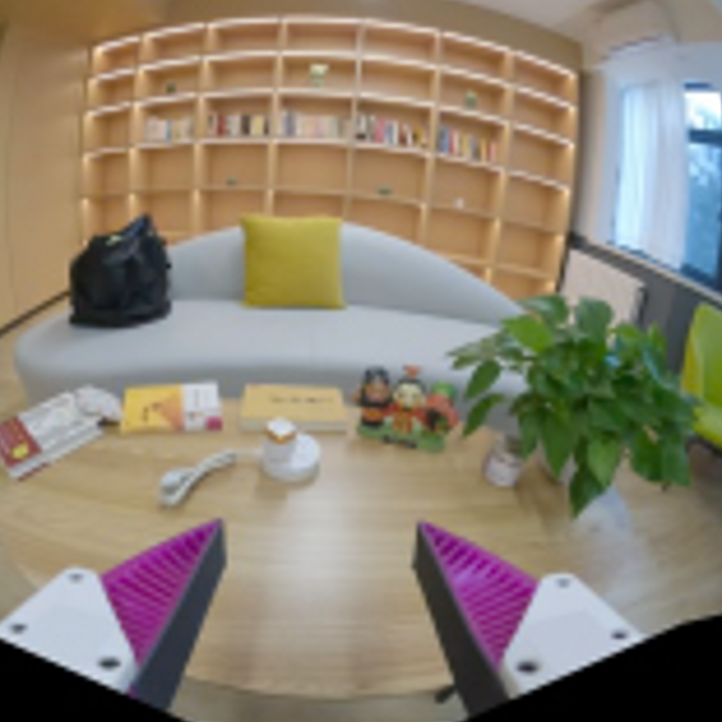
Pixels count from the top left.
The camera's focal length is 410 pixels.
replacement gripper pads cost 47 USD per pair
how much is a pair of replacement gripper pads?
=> A pair of replacement gripper pads costs 47 USD.
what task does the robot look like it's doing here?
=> It looks like it's getting ready to handle something on the table, but the exact task isn't clear.
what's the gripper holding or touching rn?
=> Nothing, the jaws are open and empty.
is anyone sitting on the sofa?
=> No, nobody is sitting on the sofa.
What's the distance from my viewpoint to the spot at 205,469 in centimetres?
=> approx. 57.9 cm
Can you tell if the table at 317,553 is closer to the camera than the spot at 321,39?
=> yes
